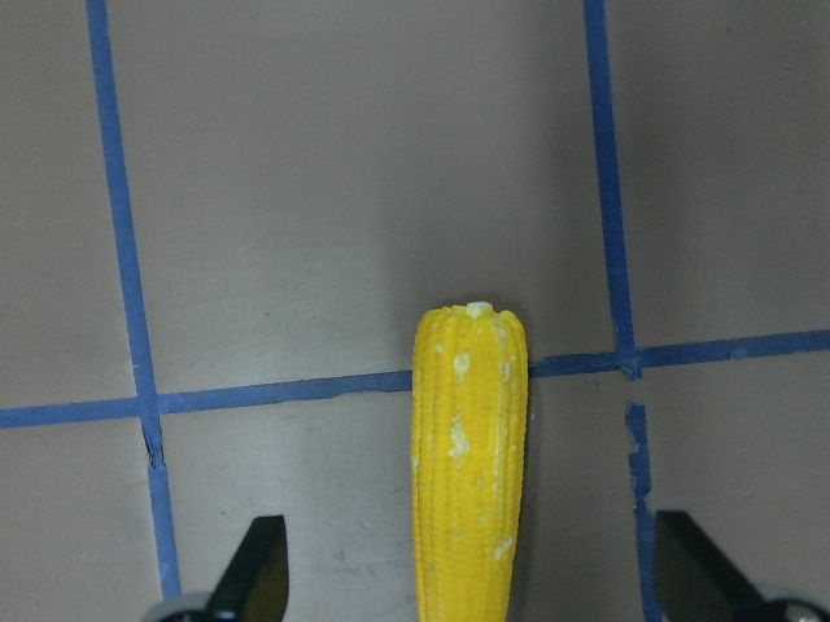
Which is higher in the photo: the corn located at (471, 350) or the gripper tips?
the corn located at (471, 350)
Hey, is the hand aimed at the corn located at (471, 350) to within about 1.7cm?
nope
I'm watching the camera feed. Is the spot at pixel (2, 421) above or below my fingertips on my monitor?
above
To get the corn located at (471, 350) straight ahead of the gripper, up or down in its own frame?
up
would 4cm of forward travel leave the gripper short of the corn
yep
